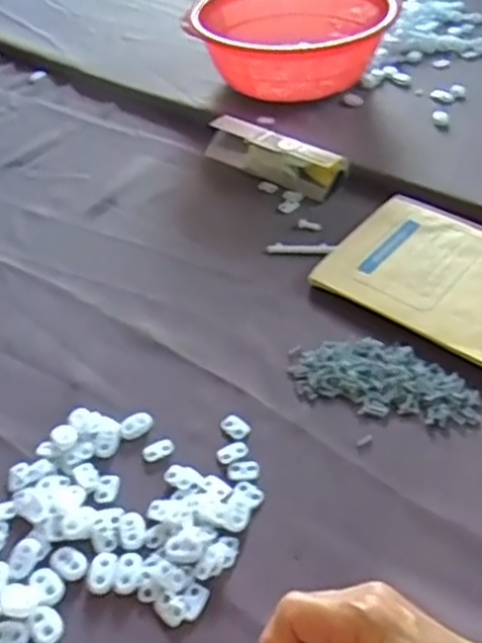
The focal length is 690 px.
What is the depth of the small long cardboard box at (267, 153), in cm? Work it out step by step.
Opposite edges: (210, 122), (345, 171)
Real size ≈ 14.6 cm
Apparent size = √((345 − 210)² + (171 − 122)²) = 144 px
Depth = focal length × real size ÷ apparent size = 690 × 14.6 ÷ 144 = 70.0 cm
